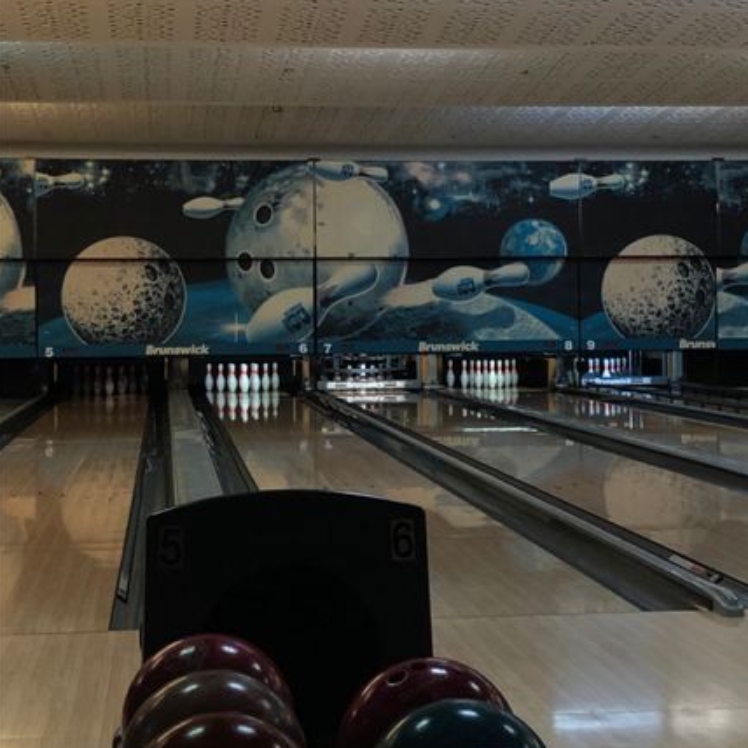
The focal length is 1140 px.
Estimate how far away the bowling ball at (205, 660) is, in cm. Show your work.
Edges: (122, 710), (288, 688)
True size ≈ 28.1 cm
Apparent size = √((288 - 122)² + (710 - 688)²) = 167 px
Depth = focal length × true size / apparent size = 1140 × 28.1 / 167 = 191.8 cm
